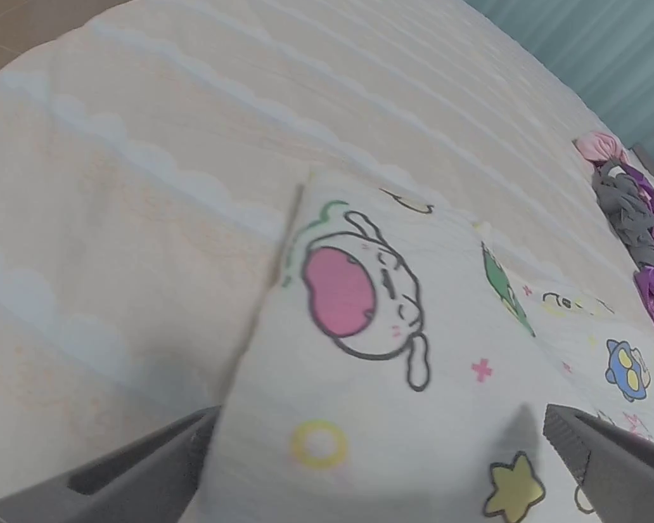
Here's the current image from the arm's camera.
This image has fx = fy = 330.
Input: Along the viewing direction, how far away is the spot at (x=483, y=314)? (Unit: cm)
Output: The depth is 9.5 cm.
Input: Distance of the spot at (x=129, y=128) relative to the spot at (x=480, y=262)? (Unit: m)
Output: About 0.163 m apart.
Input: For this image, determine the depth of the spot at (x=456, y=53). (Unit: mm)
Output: The spot at (x=456, y=53) sits about 407 mm away.
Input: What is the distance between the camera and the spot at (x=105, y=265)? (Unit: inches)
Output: Maybe 4.2 in.
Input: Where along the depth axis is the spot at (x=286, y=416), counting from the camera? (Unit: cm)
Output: Roughly 6.9 cm.
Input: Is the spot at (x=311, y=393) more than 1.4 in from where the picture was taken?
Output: Yes
